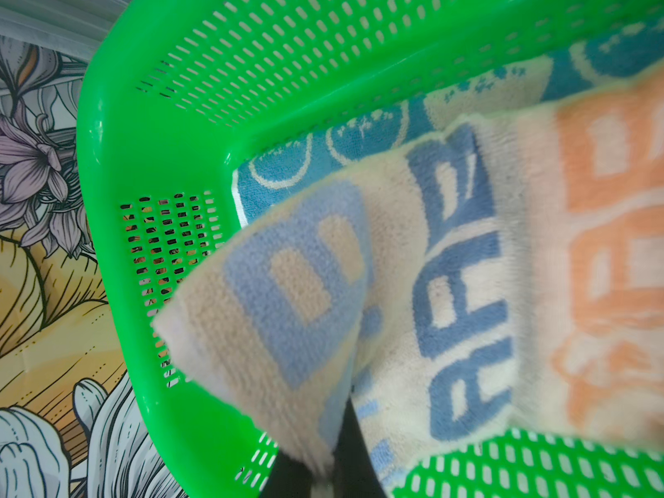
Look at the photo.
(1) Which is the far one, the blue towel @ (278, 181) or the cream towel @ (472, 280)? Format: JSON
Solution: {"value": "blue towel"}
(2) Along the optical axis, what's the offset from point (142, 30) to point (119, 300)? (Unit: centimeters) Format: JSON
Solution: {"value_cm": 5.8}
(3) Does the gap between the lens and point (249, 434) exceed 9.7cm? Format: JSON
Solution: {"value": true}
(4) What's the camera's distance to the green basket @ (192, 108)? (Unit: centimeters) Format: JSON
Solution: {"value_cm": 18.3}
